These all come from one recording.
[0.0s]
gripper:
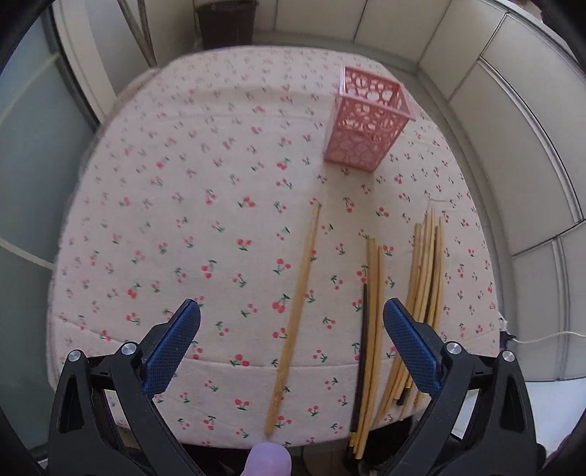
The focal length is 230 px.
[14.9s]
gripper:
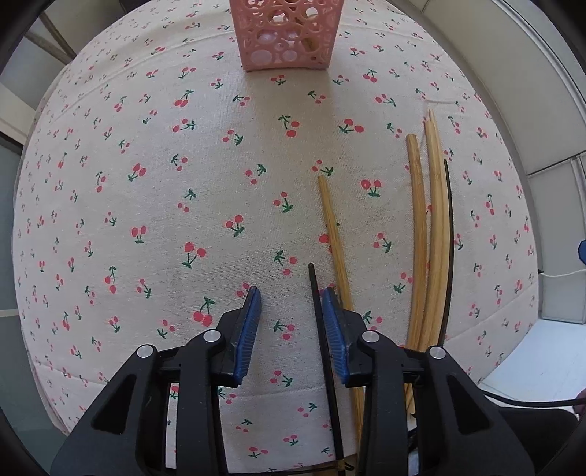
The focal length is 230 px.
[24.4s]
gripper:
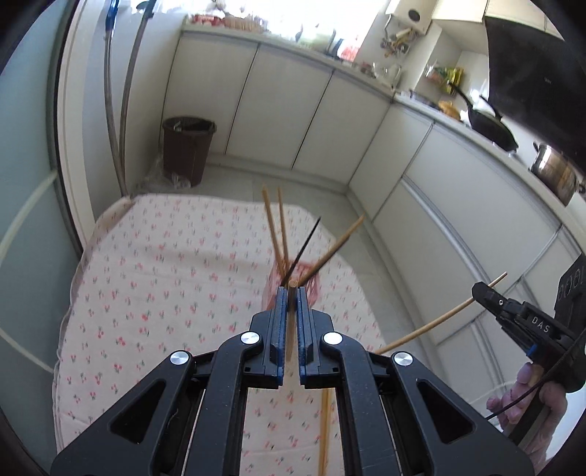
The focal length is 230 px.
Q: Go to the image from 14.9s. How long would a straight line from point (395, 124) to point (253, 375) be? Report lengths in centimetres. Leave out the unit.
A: 19.7
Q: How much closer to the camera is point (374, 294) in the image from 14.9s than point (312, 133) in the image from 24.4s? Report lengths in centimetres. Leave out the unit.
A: 104.0
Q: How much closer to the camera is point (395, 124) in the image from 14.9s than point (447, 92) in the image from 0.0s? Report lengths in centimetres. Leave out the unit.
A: 56.3
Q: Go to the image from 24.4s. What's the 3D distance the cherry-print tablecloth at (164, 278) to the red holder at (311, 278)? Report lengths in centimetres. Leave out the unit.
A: 26.6
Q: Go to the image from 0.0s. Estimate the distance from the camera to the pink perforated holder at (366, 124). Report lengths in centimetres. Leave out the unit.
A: 19.8
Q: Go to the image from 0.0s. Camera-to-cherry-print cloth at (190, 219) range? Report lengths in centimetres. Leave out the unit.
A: 21.7
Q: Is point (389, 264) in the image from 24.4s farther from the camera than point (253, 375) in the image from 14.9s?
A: Yes
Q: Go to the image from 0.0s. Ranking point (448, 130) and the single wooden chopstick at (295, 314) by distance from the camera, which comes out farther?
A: point (448, 130)
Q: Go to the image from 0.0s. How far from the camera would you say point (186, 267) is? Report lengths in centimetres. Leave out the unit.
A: 20.0
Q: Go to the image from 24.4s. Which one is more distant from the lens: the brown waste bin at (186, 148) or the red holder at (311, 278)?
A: brown waste bin
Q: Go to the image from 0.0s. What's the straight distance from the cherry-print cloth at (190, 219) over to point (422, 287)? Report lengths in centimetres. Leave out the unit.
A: 25.9
